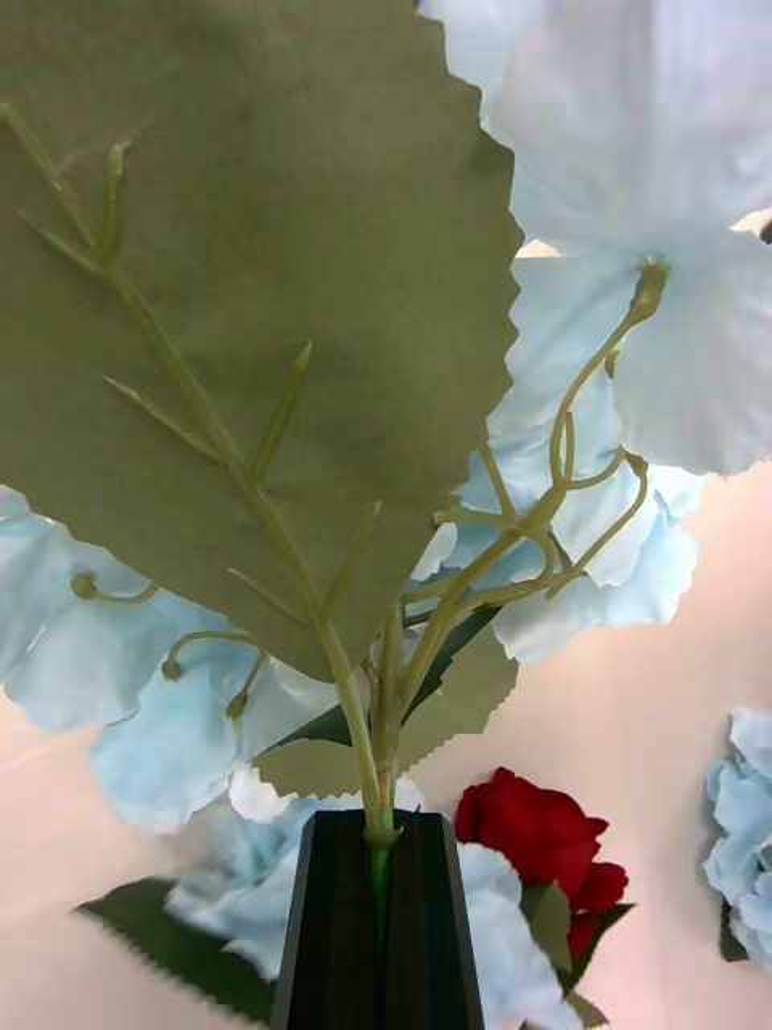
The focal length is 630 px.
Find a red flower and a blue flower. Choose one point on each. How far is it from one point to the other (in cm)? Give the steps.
Red flower: pixel (539, 834), depth ≈ 30.9 cm
Blue flower: pixel (740, 795), depth ≈ 41.3 cm
Difference in the image plane ≈ 16.2 cm
Depth difference = 41.3 - 30.9 = 10.4 cm
Distance = √(difference in the image plane² + depth difference²) = √(16.2² + 10.4²) = 19.3 cm
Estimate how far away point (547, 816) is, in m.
0.316
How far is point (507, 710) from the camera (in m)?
0.370
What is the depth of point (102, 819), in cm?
27.7
